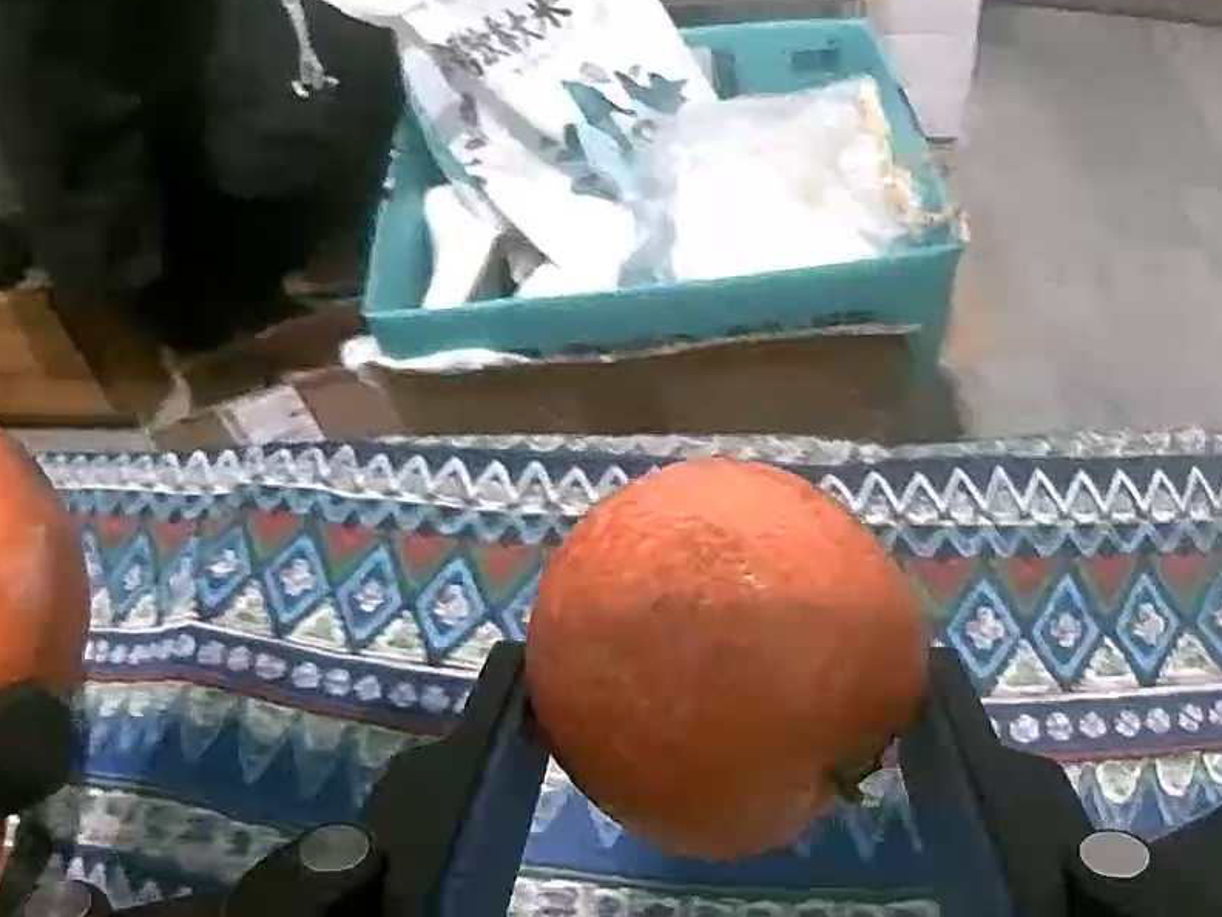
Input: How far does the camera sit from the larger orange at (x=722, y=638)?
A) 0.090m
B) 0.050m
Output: A) 0.090m
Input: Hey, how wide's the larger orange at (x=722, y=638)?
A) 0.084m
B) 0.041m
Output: B) 0.041m
